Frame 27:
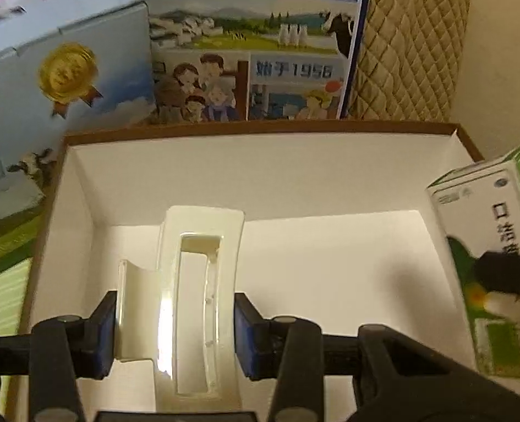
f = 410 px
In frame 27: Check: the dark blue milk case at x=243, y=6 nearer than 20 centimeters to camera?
Nope.
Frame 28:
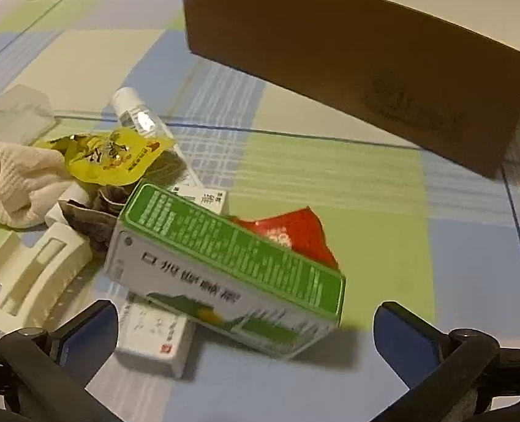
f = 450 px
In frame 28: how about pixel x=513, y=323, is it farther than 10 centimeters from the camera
Yep.
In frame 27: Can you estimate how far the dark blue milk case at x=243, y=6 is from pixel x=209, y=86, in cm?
9.0 centimeters.
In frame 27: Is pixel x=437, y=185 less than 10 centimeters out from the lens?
Nope.
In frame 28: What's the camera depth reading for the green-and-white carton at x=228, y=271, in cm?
19.9 centimeters.
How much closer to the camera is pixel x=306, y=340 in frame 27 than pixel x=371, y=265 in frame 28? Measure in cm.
20.0 centimeters.
